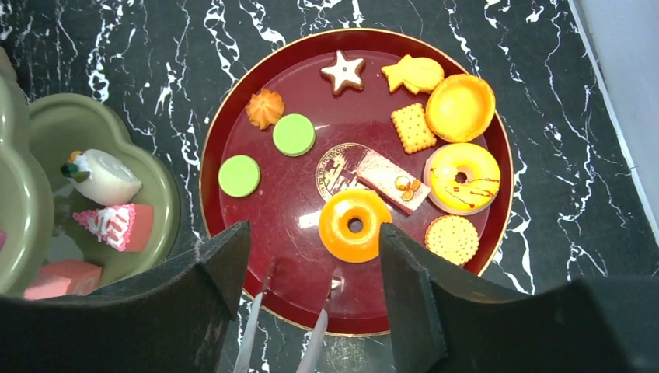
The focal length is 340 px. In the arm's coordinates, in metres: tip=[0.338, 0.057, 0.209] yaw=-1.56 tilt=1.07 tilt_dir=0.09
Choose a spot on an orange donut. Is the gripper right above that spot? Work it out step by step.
Orange donut: at (355, 203)
Going straight down, the gripper lands at: (346, 242)
Error right in the picture ≈ 0.008 m
Error up in the picture ≈ 0.034 m
Picture right, in the arm's axes = (cos(yaw), sin(yaw)) = (cos(-1.56), sin(-1.56)) = (0.011, -1.000)
Picture up, in the arm's axes = (-sin(yaw), cos(yaw)) = (1.000, 0.011)
Move = error right · picture right + error up · picture up = 0.008 · (0.011, -1.000) + 0.034 · (1.000, 0.011) = (0.034, -0.008) m
Goal = tip + move = (0.338, 0.057) + (0.034, -0.008) = (0.372, 0.049) m
Length of the move = √(0.034² + (-0.008)²) = 0.035 m
Lined up (within 0.02 m)? 0.035 ≥ 0.02, so no
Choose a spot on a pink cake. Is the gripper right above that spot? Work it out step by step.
Pink cake: at (120, 223)
Going straight down, the gripper lands at: (346, 242)
Error right in the picture ≈ -0.222 m
Error up in the picture ≈ 0.020 m
Picture right, in the arm's axes = (cos(yaw), sin(yaw)) = (cos(-1.56), sin(-1.56)) = (0.011, -1.000)
Picture up, in the arm's axes = (-sin(yaw), cos(yaw)) = (1.000, 0.011)
Move = error right · picture right + error up · picture up = -0.222 · (0.011, -1.000) + 0.020 · (1.000, 0.011) = (0.018, 0.222) m
Goal = tip + move = (0.338, 0.057) + (0.018, 0.222) = (0.356, 0.279) m
Length of the move = √(0.018² + 0.222²) = 0.223 m
Lined up (within 0.02 m)? 0.223 ≥ 0.02, so no
